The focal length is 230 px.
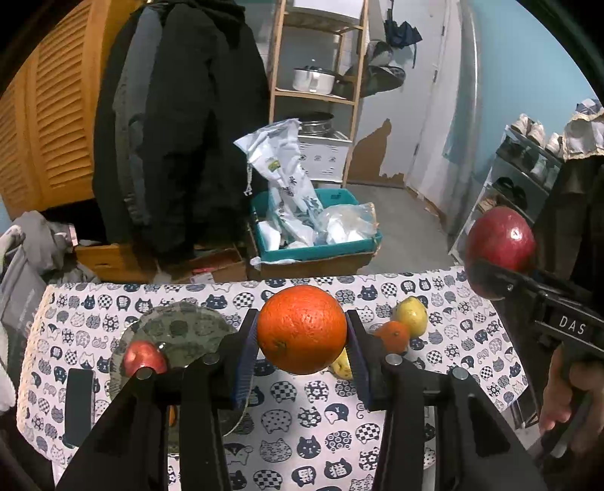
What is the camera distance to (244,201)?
64.1cm

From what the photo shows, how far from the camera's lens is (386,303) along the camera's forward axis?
459 millimetres

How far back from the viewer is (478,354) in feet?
1.21

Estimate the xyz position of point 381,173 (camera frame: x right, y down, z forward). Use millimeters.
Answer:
(671, -674, 1756)

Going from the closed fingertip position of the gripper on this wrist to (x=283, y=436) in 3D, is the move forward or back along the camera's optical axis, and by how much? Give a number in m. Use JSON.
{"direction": "forward", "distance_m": 0.111}

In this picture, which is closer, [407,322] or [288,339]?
[288,339]

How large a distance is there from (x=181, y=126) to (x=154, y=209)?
0.21m

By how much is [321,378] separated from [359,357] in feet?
0.96

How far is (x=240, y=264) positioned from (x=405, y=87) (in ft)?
5.48

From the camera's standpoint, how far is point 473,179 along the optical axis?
1.17m

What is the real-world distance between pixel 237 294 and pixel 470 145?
1.62 metres

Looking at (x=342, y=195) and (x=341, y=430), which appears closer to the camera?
(x=341, y=430)

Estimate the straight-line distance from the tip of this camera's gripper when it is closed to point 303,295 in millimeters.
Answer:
31

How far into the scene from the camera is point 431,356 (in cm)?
37.9

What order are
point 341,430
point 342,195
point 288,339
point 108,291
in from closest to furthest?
point 288,339 → point 341,430 → point 108,291 → point 342,195

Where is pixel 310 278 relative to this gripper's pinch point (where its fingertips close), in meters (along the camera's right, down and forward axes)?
(0.020, 0.013, 0.331)

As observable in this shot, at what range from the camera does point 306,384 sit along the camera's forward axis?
12.50 inches

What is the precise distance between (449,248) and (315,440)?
4.786 ft

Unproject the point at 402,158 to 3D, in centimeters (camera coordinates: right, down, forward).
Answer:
(85.6, -80.9, 168.3)

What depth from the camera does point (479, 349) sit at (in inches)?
14.80

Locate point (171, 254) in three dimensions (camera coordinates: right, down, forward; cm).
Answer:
(-49.0, -0.3, 78.7)

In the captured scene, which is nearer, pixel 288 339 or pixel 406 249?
pixel 288 339

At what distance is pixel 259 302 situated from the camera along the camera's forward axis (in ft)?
1.31

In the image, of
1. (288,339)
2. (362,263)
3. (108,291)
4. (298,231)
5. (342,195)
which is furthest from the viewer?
(342,195)

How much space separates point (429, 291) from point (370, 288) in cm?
15.8

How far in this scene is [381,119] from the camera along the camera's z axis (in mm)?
1426

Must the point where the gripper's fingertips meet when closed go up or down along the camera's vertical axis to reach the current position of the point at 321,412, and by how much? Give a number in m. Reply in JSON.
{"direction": "down", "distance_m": 0.199}
